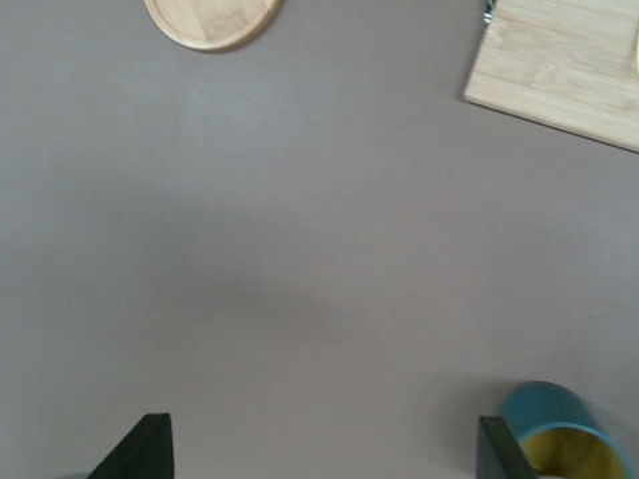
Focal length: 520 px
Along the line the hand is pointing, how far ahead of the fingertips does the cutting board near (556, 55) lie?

The cutting board near (556, 55) lies ahead of the gripper tips, along the gripper axis, by 25 centimeters.

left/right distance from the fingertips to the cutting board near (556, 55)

The lateral shift required before the jaws line up with the cutting board near (556, 55) is 16 centimeters to the right.

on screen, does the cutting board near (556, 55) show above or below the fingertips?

In the picture, the cutting board near (556, 55) is above the fingertips.

